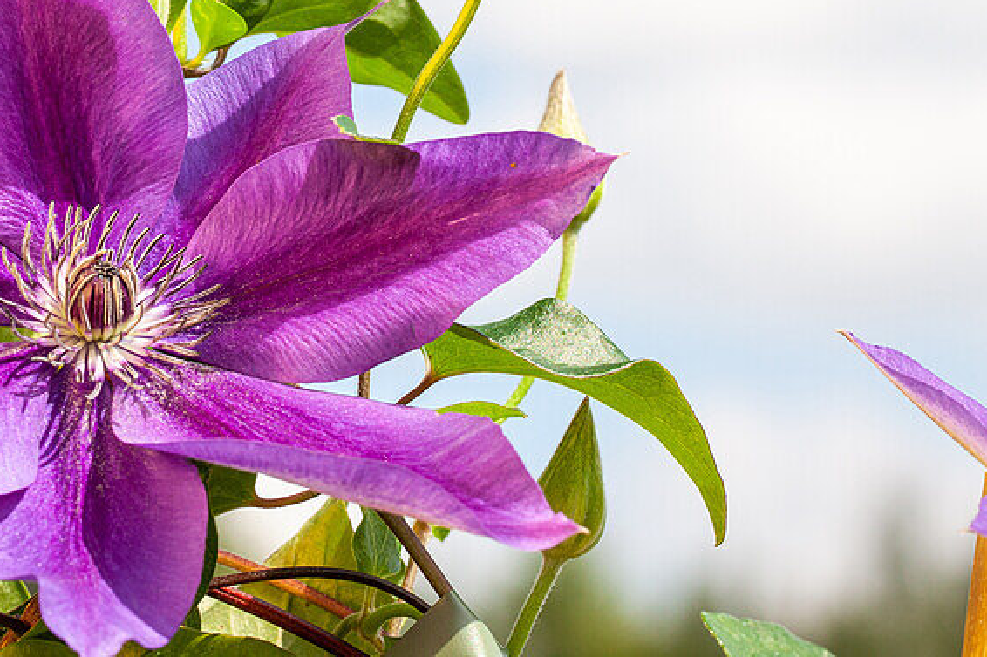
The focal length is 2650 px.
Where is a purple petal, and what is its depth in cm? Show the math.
Location: (347, 450)
Opposite edges: (121, 396), (578, 527)
Apparent size = √((578 - 121)² + (527 - 396)²) = 475 px
Actual size ≈ 5.7 cm
Depth = focal length · actual size / apparent size = 2650 · 5.7 / 475 = 31.8 cm
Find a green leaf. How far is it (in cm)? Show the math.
Location: (590, 375)
Opposite edges: (452, 326), (721, 474)
Apparent size = √((721 - 452)² + (474 - 326)²) = 307 px
Actual size ≈ 4.0 cm
Depth = focal length · actual size / apparent size = 2650 · 4.0 / 307 = 34.5 cm
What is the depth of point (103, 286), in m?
0.347
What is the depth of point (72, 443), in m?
0.332
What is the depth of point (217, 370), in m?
0.346
